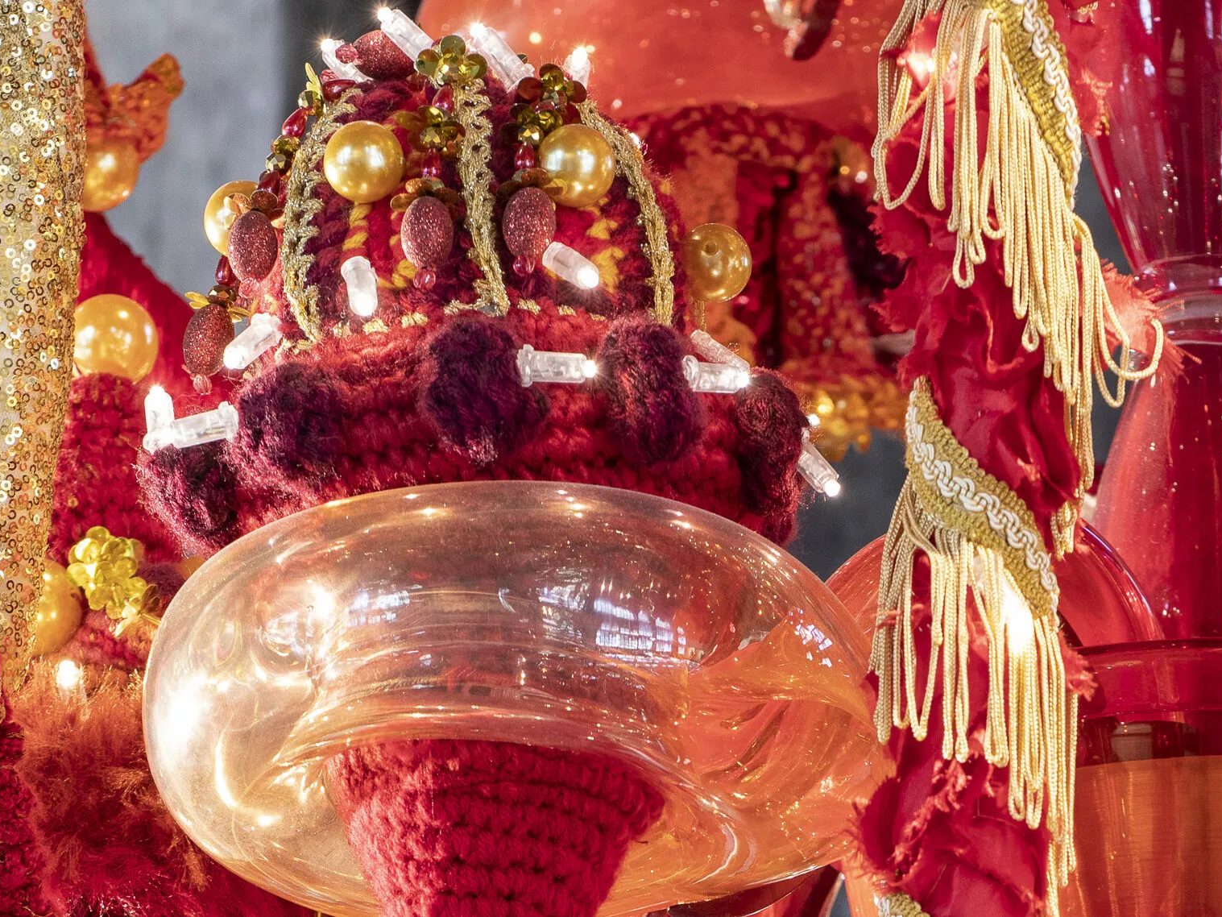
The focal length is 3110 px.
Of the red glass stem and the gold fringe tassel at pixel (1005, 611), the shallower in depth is the gold fringe tassel.
